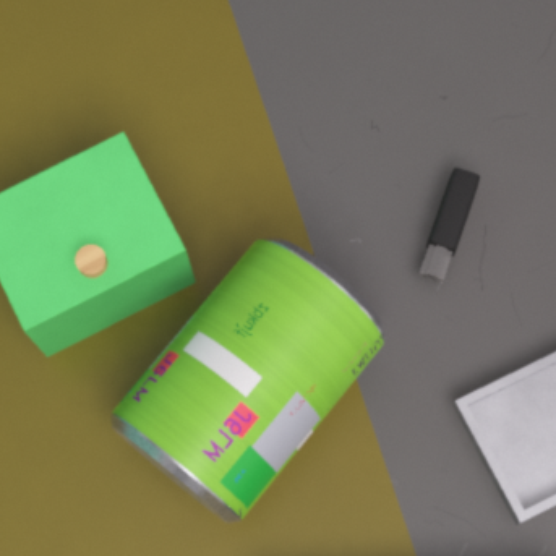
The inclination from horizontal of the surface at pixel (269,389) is 25°.
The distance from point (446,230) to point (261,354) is 5.0 inches.
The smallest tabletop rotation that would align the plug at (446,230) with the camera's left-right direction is 71°.
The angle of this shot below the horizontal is 74°.
